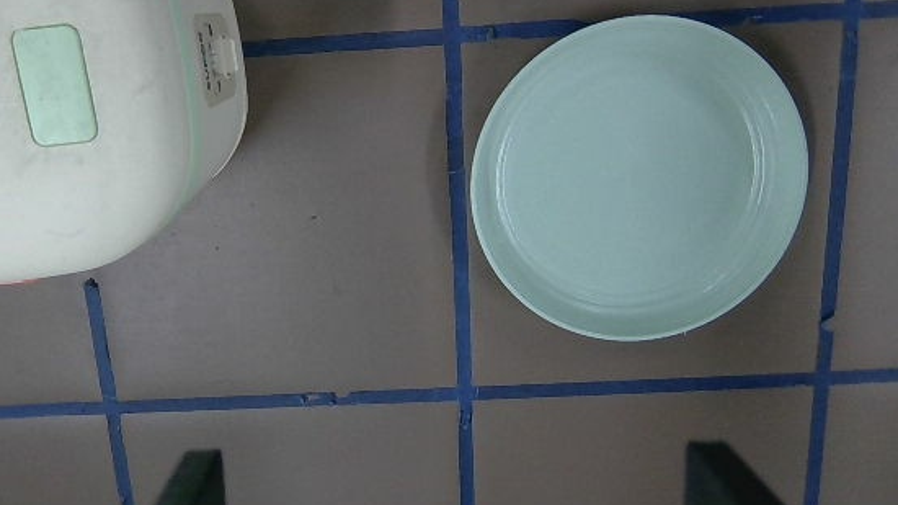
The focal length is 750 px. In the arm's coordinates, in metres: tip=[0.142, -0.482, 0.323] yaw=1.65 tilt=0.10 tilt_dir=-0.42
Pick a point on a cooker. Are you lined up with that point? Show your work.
Cooker: at (48, 90)
Where the gripper would land: (437, 187)
Offset right in the image: about -0.151 m
Offset up in the image: about 0.074 m
Image right, in the arm's axes = (cos(yaw), sin(yaw)) = (cos(1.65), sin(1.65)) = (-0.079, 0.997)
Image up, in the arm's axes = (-sin(yaw), cos(yaw)) = (-0.997, -0.079)
Move = offset right * image right + offset up * image up = -0.151 * (-0.079, 0.997) + 0.074 * (-0.997, -0.079) = (-0.062, -0.156) m
Goal = tip + move = (0.142, -0.482) + (-0.062, -0.156) = (0.080, -0.638) m
Distance to move = sqrt((-0.062)^2 + (-0.156)^2) = 0.168 m
Lined up (within 0.02 m)? 0.168 >= 0.02, so no
